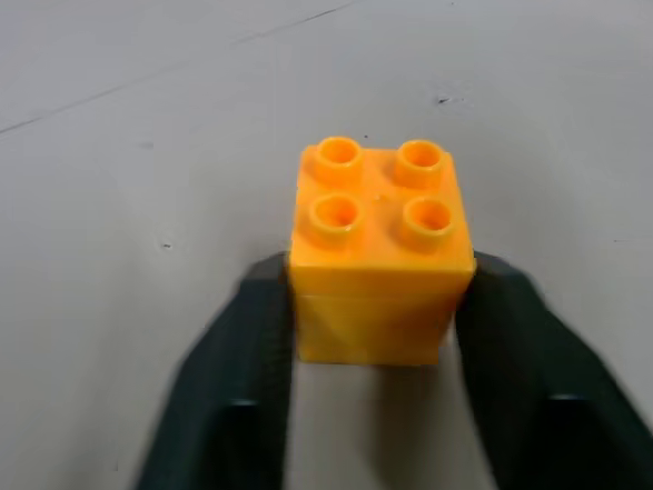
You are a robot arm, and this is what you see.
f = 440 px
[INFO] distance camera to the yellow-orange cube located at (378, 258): 7.8 cm
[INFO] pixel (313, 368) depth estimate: 9.7 cm
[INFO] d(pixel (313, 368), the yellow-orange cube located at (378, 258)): 3.3 cm
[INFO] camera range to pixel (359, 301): 8.4 cm
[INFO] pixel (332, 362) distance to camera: 9.7 cm
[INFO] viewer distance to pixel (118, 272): 11.6 cm
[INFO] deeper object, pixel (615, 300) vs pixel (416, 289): pixel (615, 300)
